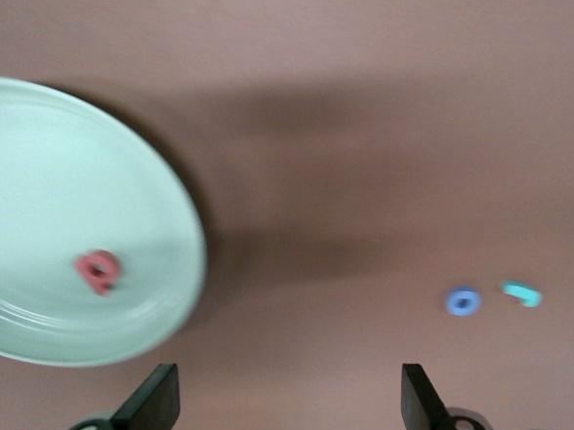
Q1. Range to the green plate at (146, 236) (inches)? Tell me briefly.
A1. Measured from the camera, the green plate is 10.1in away.

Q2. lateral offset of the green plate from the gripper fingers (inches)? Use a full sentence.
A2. In the left-right direction, the green plate is displaced from the claw by 4.1in to the left.

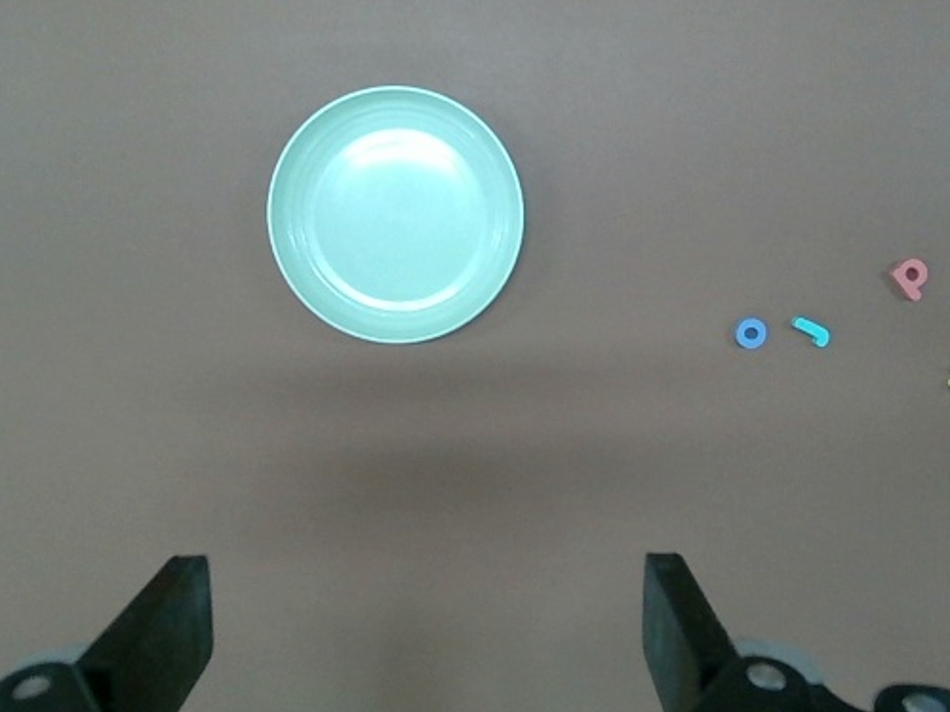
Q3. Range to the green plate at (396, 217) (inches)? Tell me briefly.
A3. Measured from the camera, the green plate is 23.1in away.

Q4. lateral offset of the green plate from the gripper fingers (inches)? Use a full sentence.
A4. In the left-right direction, the green plate is displaced from the claw by 2.1in to the left.

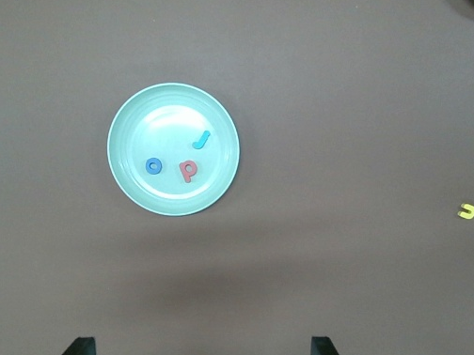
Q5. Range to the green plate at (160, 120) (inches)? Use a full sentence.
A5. Measured from the camera, the green plate at (160, 120) is 21.9in away.

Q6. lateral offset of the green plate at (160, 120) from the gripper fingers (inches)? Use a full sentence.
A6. In the left-right direction, the green plate at (160, 120) is displaced from the claw by 3.7in to the left.

